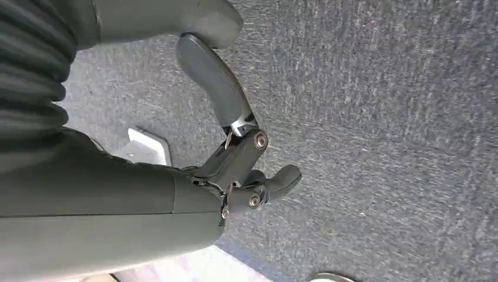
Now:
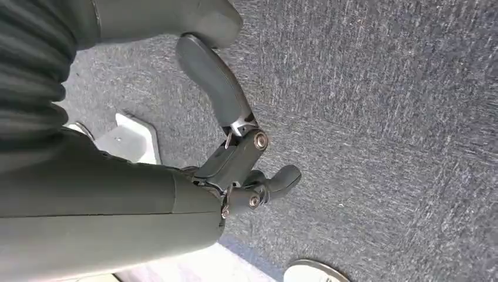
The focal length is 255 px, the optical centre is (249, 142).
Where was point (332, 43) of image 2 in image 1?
[345, 46]
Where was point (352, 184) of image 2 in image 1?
[372, 191]
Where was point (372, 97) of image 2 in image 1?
[391, 99]
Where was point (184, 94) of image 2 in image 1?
[195, 106]
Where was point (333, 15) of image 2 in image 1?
[346, 18]
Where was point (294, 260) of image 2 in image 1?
[314, 274]
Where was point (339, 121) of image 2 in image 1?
[356, 126]
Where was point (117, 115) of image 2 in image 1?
[130, 130]
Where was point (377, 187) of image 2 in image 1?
[400, 193]
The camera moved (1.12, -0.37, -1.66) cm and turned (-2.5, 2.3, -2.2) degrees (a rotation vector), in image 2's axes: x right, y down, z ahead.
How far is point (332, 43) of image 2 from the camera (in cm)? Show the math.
Match in image 1: (345, 46)
Lens distortion: small
Without the rotation = (345, 46) rotated by (2.5, -2.3, 2.2) degrees = (339, 38)
Shift in x = 339 - 332 = 7 px, too small to triangulate
Estimated depth ≈ 57.6 cm
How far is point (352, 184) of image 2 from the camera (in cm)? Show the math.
Match in image 1: (372, 191)
Lens distortion: small
Without the rotation = (372, 191) rotated by (2.5, -2.3, 2.2) degrees = (357, 183)
Shift in x = 357 - 352 = 5 px, too small to triangulate
Estimated depth ≈ 70.8 cm
